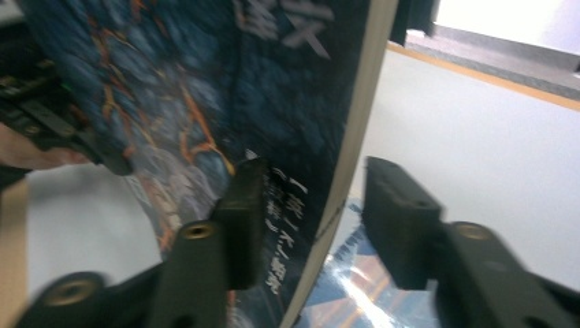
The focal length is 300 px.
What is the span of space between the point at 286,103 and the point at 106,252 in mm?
250

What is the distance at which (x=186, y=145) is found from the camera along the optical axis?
6.03 inches

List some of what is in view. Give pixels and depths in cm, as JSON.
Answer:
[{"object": "magazine", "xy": [205, 88], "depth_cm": 12.4}]

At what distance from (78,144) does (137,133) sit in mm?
65

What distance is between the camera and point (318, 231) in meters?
0.111

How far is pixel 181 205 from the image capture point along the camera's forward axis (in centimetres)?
19.1

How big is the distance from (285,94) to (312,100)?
0.036ft

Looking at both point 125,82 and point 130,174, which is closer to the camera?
point 125,82

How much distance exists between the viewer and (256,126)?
11.3 centimetres

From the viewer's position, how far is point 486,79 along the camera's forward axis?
35.9 cm

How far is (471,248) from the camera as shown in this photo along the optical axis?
0.061 meters

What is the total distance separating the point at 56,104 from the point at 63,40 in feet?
0.290

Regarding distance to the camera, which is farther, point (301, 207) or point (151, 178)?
point (151, 178)

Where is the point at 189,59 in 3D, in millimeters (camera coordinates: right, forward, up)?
(-41, 121, 42)

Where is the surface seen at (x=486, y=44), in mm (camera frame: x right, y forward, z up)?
(1026, 1537, 622)

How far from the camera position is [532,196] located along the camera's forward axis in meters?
0.234

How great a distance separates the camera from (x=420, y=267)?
0.074 metres

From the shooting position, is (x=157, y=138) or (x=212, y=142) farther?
(x=157, y=138)
